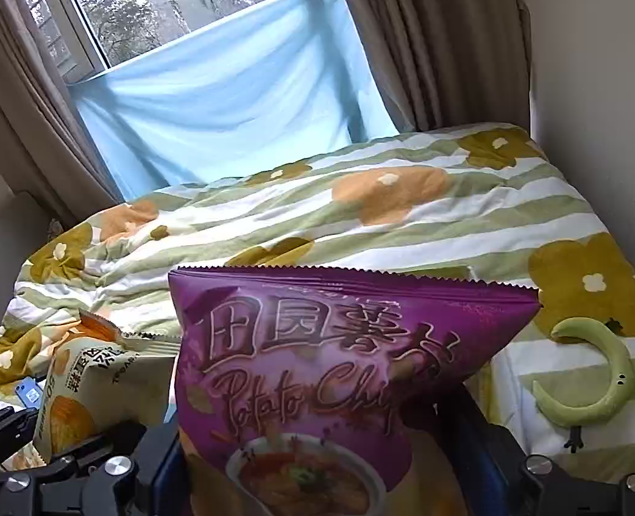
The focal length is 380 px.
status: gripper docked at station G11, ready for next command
Prompt: please estimate depth for the green crescent toy @ (621, 369)
(Unit: cm)
Response: 41.0

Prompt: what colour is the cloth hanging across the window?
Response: light blue

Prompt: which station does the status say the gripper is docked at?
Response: the gripper is docked at station G11.

Prompt: Compute the depth of pixel (217, 410) in camera coordinates. (Unit: cm)
Response: 8.1

Prompt: I need to know: is the purple chip bag @ (331, 406) over 10 centimeters from the camera?
Response: no

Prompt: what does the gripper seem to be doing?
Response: picking up a bag of chips

Prompt: Looking at this photo, what's the depth of pixel (449, 135) (cm)?
Response: 111.7

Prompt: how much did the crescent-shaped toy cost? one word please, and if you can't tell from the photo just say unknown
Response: unknown

